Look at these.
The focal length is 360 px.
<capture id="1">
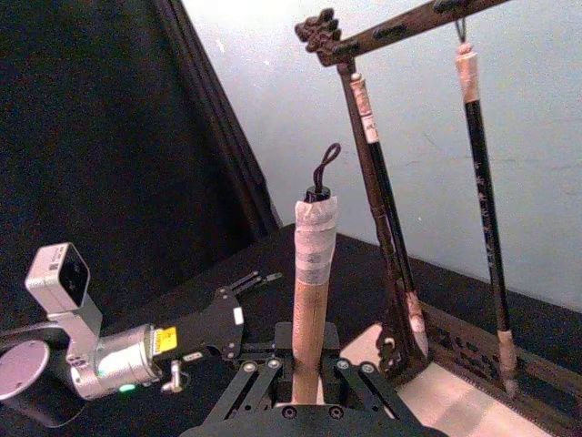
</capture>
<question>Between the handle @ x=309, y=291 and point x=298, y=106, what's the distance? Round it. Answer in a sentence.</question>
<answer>The real-world distance between the handle @ x=309, y=291 and point x=298, y=106 is approximately 23 inches.</answer>
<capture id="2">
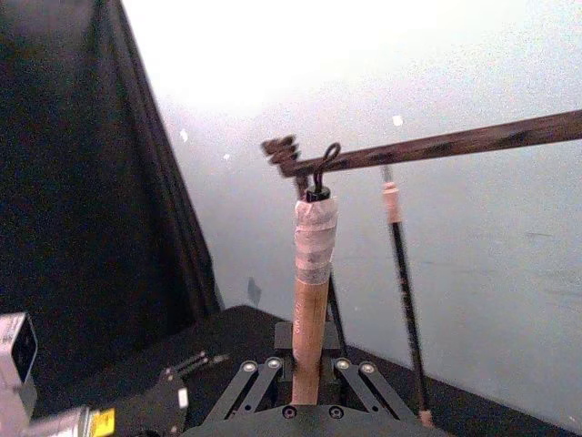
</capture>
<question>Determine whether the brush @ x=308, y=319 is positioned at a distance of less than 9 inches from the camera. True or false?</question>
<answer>true</answer>
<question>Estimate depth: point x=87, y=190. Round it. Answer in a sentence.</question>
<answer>The range from the camera to point x=87, y=190 is 33 inches.</answer>
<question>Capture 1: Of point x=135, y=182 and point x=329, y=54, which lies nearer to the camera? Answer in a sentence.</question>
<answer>Comparing how far point x=135, y=182 and point x=329, y=54 are from the camera, the nearer is point x=329, y=54.</answer>
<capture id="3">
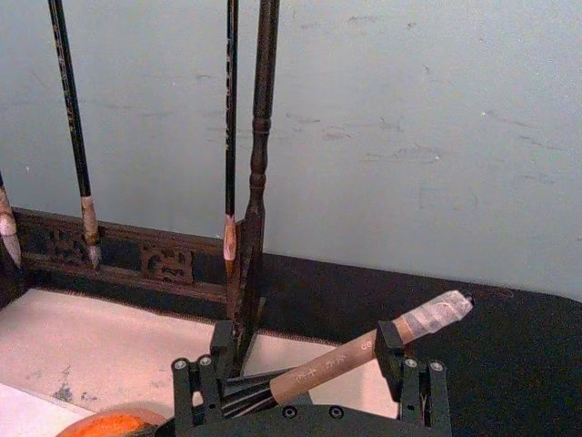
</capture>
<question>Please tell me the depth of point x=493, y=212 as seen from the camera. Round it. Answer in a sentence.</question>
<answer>The camera is separated from point x=493, y=212 by 16 inches.</answer>
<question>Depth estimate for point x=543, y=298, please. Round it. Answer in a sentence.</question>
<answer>Relative to the camera, point x=543, y=298 sits at a depth of 17 inches.</answer>
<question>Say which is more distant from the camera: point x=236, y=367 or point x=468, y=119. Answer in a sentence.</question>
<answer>When point x=236, y=367 and point x=468, y=119 are compared by camera distance, the farther is point x=468, y=119.</answer>
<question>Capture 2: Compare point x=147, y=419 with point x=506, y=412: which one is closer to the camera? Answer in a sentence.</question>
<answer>Between point x=147, y=419 and point x=506, y=412, the one that comes first in depth is point x=147, y=419.</answer>
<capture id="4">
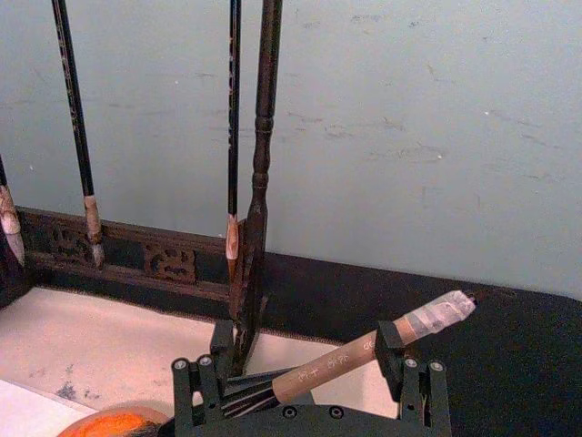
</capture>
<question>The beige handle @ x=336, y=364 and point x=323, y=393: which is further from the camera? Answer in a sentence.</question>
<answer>Of the beige handle @ x=336, y=364 and point x=323, y=393, the more distant from the viewpoint is point x=323, y=393.</answer>
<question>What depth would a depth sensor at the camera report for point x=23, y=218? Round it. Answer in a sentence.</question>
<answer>Measured from the camera, point x=23, y=218 is 12 inches away.</answer>
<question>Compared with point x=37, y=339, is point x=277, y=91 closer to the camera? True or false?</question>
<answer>false</answer>
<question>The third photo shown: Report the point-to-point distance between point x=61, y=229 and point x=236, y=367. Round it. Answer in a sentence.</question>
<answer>Point x=61, y=229 and point x=236, y=367 sit about 8 inches from each other.</answer>
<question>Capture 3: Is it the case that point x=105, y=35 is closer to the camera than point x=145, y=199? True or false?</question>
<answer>true</answer>
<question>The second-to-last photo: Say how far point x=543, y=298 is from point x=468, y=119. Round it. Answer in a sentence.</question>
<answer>Measured in 3D, the distance from point x=543, y=298 to point x=468, y=119 is 9 inches.</answer>
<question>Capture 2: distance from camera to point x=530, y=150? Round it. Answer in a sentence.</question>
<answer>The depth of point x=530, y=150 is 13 inches.</answer>
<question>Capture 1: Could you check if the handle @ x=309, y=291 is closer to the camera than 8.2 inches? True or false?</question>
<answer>true</answer>
